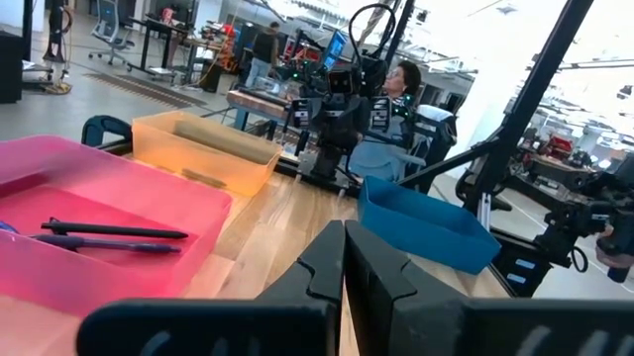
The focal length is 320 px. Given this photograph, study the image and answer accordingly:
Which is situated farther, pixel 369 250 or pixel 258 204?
pixel 258 204

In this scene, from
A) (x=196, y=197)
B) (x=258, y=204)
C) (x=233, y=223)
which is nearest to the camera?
(x=196, y=197)

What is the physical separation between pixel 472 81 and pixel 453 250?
4.290 metres

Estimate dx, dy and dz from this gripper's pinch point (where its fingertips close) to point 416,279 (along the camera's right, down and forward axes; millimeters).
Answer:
(10, 1, -43)

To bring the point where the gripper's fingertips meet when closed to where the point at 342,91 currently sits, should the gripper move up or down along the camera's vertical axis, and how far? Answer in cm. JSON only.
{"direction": "up", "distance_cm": 20.0}

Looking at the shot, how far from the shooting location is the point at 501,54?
397.4 cm

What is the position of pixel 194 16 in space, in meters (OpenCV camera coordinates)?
(-1.624, -2.153, 4.154)

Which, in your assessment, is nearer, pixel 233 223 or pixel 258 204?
pixel 233 223

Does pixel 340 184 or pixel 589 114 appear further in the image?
pixel 589 114

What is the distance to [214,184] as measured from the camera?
589 millimetres

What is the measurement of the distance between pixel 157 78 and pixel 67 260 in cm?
533.8

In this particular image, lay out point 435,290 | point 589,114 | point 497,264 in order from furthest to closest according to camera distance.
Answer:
point 589,114 → point 497,264 → point 435,290

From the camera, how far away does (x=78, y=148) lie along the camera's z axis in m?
0.407

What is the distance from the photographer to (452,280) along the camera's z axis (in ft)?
1.780

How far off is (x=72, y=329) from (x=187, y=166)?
0.361m

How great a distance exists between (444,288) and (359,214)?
598 millimetres

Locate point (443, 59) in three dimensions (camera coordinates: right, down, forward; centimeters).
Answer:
(162.3, -158.7, 417.2)

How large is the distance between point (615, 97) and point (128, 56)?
644.1cm

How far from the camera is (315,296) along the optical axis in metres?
0.060

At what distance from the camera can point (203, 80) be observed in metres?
4.671

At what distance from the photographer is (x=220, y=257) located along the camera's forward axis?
402mm

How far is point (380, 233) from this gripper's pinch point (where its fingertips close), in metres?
0.488

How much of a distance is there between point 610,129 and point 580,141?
0.980ft

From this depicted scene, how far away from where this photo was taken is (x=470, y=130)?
419.9 centimetres

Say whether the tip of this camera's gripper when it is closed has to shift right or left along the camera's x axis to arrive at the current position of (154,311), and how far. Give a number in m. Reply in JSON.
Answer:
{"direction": "left", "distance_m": 0.028}

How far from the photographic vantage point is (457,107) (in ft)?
12.868

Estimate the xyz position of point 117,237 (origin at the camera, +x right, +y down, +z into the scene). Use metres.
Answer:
(-0.234, 0.066, 0.370)
